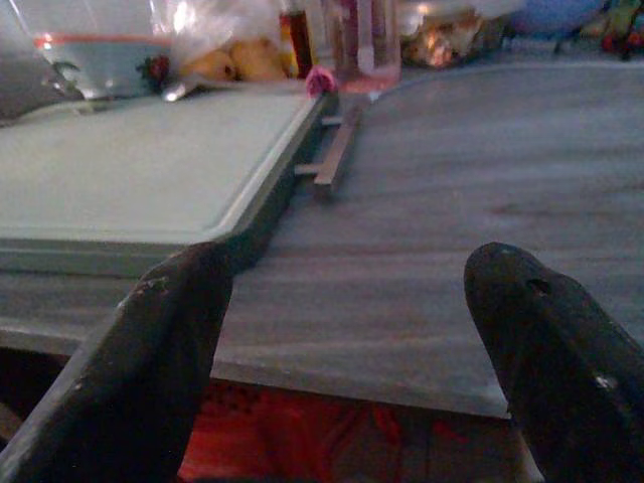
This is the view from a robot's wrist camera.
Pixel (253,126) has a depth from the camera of 317 mm.
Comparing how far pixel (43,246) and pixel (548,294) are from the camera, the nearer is pixel (548,294).
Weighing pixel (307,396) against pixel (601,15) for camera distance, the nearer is pixel (307,396).
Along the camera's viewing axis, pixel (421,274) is 185 mm out.
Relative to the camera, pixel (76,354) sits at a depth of 60 mm.
